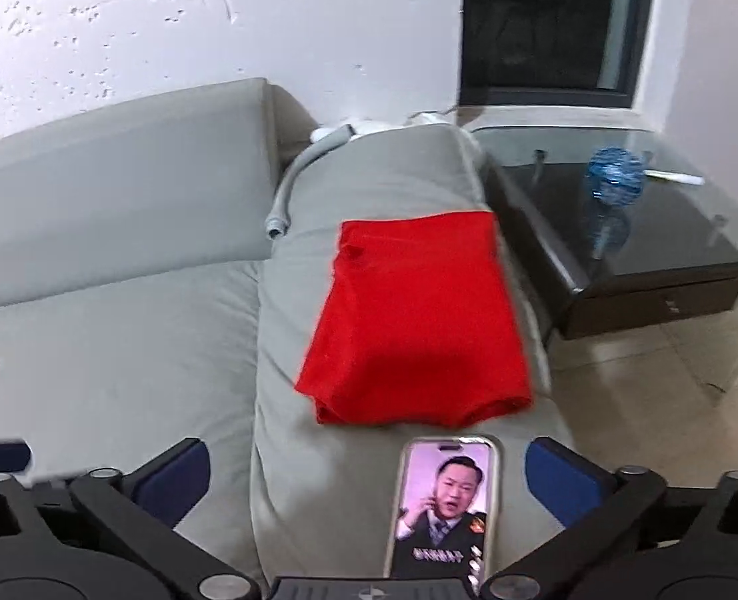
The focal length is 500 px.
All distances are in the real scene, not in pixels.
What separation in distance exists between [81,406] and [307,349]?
1.018 ft

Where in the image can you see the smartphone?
(444, 513)

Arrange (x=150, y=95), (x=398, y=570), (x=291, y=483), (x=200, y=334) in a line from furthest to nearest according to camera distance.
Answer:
(x=150, y=95) → (x=200, y=334) → (x=291, y=483) → (x=398, y=570)

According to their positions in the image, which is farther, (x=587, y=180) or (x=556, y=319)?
(x=587, y=180)

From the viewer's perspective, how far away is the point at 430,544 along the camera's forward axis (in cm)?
36.2

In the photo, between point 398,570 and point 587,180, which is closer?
point 398,570

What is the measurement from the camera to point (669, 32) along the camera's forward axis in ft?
2.760

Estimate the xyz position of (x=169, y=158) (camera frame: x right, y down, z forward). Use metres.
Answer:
(-0.311, -0.224, 0.710)

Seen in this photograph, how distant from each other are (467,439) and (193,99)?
2.111ft

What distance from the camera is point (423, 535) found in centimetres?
36.8

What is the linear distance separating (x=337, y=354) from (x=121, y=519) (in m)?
0.417

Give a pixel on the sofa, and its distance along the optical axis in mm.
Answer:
(101, 337), 644 mm

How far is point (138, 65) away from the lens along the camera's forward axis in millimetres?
729

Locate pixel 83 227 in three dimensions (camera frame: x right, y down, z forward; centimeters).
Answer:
(-47.5, -12.4, 72.1)

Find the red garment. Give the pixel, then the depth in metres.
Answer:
(417, 323), 0.480 metres

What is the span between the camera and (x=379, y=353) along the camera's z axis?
18.35 inches

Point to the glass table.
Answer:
[694, 257]

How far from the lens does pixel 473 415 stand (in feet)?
1.417

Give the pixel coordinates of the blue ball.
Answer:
(615, 175)

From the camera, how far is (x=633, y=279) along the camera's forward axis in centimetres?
63.1

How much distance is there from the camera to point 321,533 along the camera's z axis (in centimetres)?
40.5

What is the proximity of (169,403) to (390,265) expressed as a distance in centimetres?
30.7
